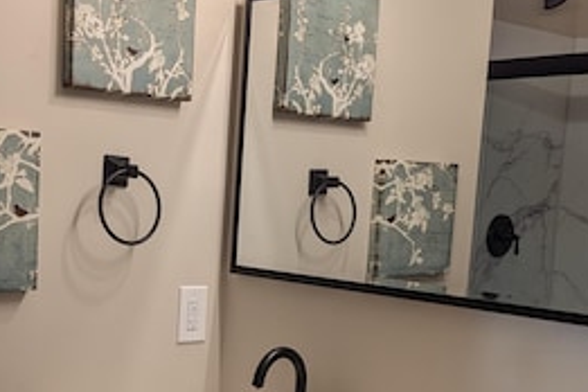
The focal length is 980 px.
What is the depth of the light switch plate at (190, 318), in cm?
237.1
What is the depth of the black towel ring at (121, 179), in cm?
217.0
